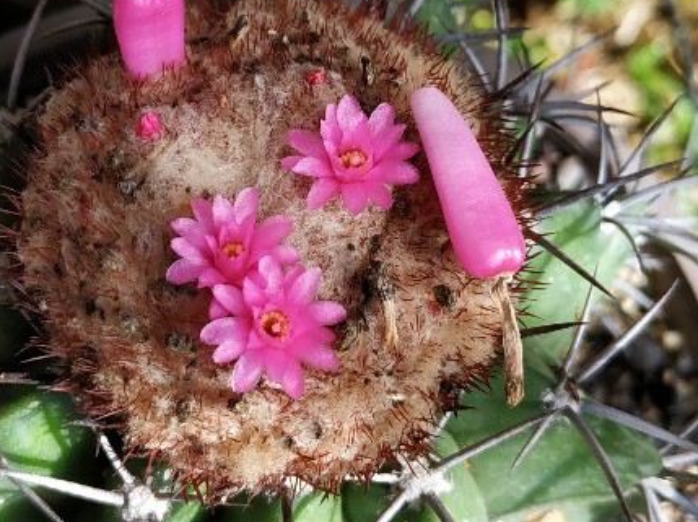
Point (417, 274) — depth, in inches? The camera sees point (417, 274) at a depth of 8.8 inches.
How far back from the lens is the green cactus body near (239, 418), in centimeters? The green cactus body near (239, 418) appears at a camera distance of 22.2 centimeters.
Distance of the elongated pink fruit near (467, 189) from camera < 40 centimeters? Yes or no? yes
